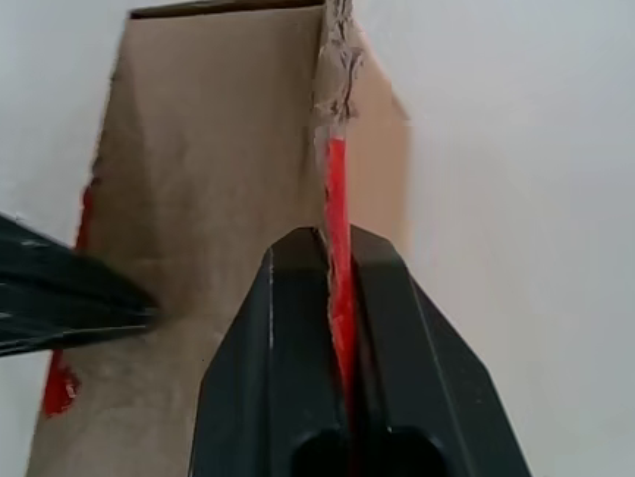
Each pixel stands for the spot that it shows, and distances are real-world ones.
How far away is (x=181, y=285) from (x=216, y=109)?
0.140 ft

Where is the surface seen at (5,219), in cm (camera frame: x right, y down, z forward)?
(-6.8, -0.4, 12.2)

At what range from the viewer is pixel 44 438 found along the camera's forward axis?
0.441 feet

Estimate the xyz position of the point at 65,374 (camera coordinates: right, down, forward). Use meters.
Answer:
(-0.059, 0.032, 0.135)

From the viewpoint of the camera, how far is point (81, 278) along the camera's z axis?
0.397ft

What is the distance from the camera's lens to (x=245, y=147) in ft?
0.44

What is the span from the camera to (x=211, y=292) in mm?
129

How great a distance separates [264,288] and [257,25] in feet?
0.30

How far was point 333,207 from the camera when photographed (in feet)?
0.24

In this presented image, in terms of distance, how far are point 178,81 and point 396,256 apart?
8.7 cm

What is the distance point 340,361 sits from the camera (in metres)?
0.06

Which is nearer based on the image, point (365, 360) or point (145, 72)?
point (365, 360)

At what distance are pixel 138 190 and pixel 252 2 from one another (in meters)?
0.06

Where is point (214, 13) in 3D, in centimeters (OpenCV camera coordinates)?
(-2.6, -5.8, 14.4)

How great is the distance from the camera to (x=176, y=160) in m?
0.14

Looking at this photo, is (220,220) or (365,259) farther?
(220,220)

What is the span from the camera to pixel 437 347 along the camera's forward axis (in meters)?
0.07

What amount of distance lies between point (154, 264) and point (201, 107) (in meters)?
0.04

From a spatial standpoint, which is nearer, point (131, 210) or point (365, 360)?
point (365, 360)

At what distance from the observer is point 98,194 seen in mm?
137
